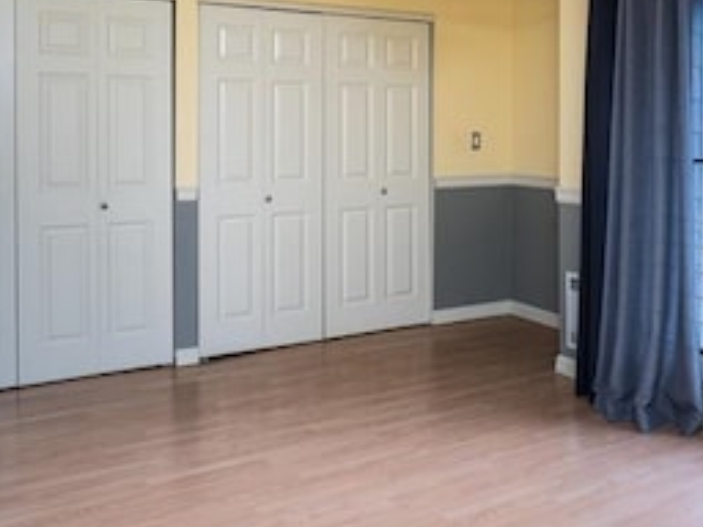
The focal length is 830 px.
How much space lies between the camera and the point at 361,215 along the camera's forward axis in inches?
220

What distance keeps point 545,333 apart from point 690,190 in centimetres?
224

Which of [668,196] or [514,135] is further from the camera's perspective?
[514,135]

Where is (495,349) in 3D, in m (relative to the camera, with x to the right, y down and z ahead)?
(0.93, 0.53, 5.22)

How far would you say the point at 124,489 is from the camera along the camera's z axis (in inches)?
135

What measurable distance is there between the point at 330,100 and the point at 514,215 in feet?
5.47

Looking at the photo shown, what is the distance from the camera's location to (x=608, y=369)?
3.93 meters

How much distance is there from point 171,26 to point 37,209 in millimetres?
1256

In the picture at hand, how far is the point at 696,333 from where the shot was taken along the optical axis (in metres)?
3.60

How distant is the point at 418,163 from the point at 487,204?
26.0 inches

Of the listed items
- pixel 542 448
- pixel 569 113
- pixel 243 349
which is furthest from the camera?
pixel 243 349

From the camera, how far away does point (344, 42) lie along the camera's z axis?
17.6ft

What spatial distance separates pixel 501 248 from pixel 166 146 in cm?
251

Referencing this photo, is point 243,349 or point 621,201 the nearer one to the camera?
point 621,201

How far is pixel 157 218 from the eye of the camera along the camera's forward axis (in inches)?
197

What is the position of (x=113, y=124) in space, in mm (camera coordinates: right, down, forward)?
(-1301, -802, 4841)

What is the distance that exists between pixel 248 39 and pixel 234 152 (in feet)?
2.28

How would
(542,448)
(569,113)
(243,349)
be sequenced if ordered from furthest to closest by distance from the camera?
(243,349) > (569,113) > (542,448)

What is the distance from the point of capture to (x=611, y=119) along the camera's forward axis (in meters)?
3.87

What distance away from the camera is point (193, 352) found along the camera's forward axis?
17.0ft

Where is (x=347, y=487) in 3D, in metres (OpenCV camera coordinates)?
(0.01, 0.84, 3.32)

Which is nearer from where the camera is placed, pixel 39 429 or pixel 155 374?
pixel 39 429

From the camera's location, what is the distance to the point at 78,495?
3.40m
